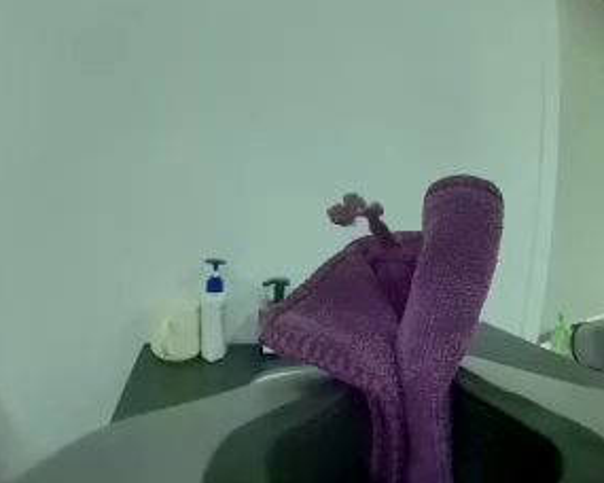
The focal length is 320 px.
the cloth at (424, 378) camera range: 82 millimetres
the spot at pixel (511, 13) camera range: 688 millimetres
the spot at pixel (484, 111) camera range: 721 millimetres
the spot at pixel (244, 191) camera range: 634 millimetres
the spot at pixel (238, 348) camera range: 638 millimetres
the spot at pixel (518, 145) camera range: 765 millimetres
